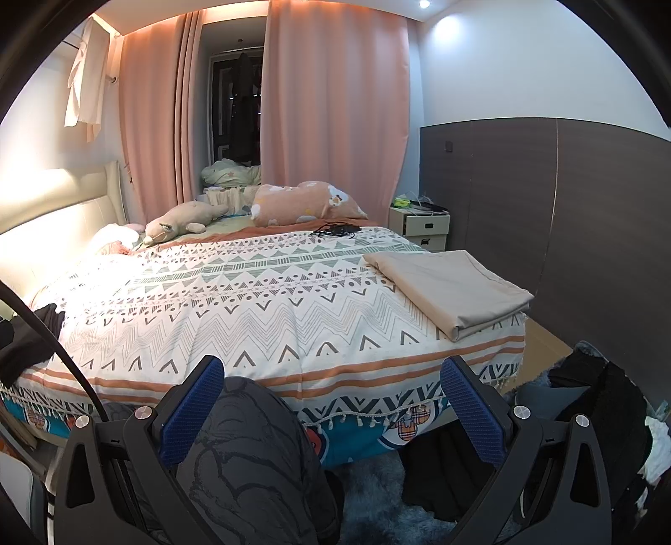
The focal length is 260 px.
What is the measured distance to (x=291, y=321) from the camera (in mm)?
600

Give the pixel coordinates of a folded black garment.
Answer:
(25, 340)

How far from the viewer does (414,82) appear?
1886 mm

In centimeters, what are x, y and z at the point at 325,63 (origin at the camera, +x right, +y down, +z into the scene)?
(-8.1, -169.9, 152.9)

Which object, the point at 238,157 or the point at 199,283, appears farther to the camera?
the point at 238,157

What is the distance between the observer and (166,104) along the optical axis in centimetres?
127.6

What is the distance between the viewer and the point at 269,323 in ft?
1.954

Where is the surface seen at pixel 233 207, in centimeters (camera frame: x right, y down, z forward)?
(-78.0, -56.9, 184.6)

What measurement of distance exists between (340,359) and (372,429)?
0.195 meters

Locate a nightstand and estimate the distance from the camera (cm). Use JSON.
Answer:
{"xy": [420, 227], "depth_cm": 191.6}

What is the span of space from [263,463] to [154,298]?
0.707 metres

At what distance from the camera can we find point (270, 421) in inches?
12.40

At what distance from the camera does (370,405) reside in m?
0.484

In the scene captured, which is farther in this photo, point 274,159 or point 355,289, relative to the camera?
point 274,159

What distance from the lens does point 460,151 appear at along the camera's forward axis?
1.688 m

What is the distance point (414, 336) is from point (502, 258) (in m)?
1.399

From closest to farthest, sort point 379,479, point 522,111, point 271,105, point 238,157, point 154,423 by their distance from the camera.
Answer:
1. point 154,423
2. point 379,479
3. point 522,111
4. point 271,105
5. point 238,157

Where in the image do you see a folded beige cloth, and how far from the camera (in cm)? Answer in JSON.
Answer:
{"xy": [449, 289], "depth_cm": 62.5}

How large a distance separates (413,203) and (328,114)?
40.12 inches

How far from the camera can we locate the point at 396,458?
631mm
